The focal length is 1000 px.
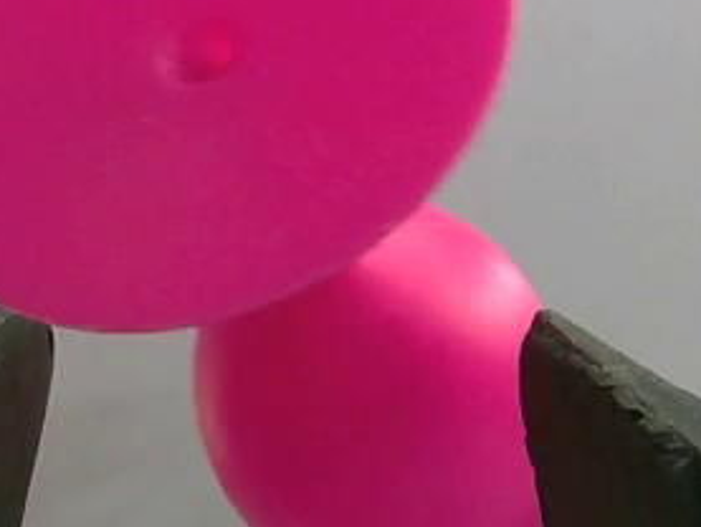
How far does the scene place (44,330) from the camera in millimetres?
148

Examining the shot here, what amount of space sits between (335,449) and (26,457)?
0.076m

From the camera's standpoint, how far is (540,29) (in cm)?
60.3

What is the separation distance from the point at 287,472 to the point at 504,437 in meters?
0.045

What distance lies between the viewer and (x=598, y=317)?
25.12 inches

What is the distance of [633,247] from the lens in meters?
0.634

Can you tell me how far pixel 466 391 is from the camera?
0.668 feet

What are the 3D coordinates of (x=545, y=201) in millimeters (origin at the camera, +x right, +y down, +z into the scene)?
(119, -39, 620)

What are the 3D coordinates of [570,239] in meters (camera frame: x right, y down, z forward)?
(0.136, -0.016, 0.626)

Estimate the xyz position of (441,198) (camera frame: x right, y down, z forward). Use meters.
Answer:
(0.055, -0.040, 0.608)

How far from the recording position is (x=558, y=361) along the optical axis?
0.428 feet

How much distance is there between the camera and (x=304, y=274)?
9.7 cm

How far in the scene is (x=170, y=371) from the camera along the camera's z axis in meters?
0.599

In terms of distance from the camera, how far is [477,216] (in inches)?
24.19
